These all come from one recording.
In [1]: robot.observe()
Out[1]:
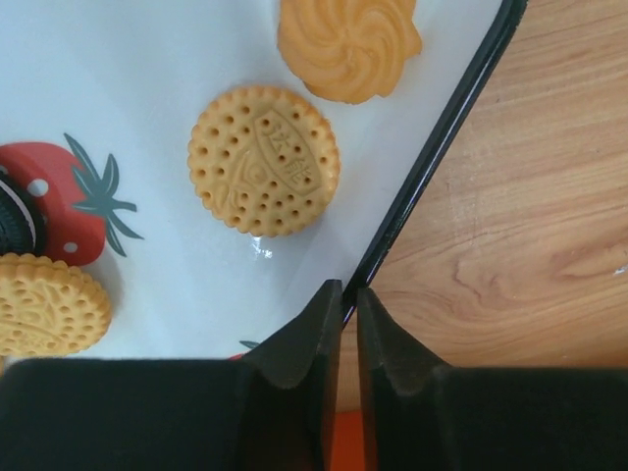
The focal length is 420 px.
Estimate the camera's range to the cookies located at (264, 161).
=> 135 millimetres
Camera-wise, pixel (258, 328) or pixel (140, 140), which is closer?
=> pixel (140, 140)
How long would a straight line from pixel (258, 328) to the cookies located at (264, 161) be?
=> 71 millimetres
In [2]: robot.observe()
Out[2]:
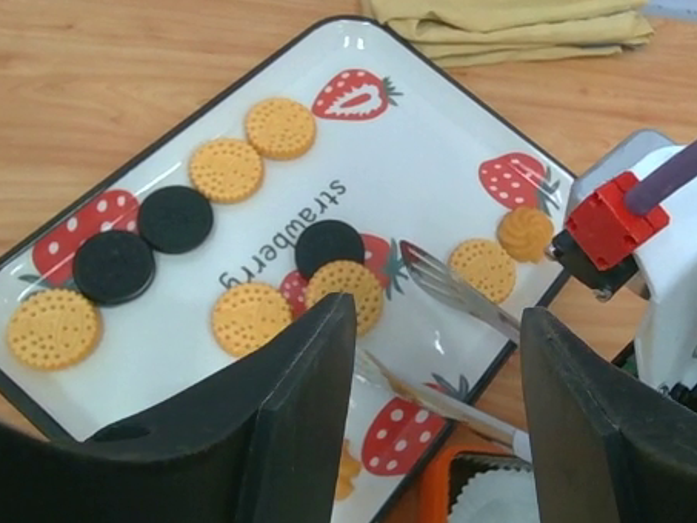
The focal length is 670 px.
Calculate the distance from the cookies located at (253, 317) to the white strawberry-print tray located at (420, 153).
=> 172 millimetres
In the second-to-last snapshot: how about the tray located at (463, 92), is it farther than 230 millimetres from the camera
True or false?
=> false
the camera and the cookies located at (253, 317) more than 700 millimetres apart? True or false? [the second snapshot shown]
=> false
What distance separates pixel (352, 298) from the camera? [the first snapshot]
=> 149 millimetres
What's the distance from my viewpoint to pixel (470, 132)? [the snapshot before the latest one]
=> 141 millimetres
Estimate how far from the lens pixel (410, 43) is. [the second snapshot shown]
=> 506 millimetres
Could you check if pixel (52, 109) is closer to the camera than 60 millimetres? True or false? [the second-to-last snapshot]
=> false
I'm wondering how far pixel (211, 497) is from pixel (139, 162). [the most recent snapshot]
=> 422 millimetres
